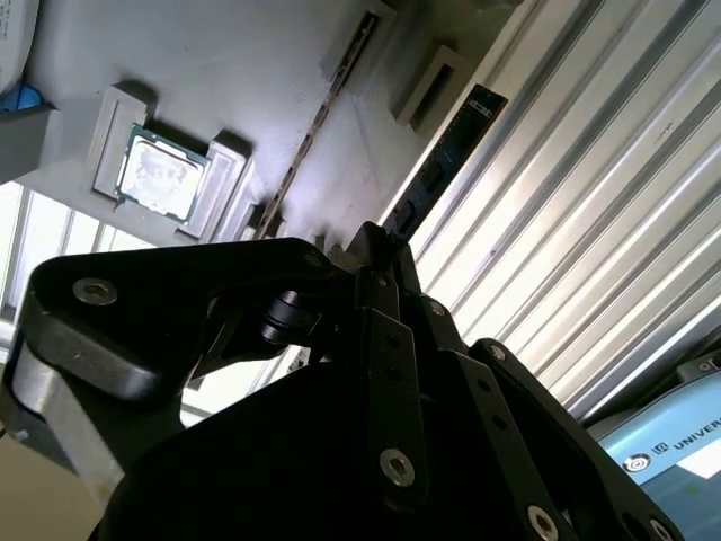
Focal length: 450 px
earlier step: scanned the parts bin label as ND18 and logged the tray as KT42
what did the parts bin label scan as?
the parts bin label scanned as ND18.
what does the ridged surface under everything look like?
silvery metal with long parallel grooves
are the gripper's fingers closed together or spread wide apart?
closed together
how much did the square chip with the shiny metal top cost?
can't tell from the photo
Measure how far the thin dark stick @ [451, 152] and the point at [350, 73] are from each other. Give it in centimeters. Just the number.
8.1
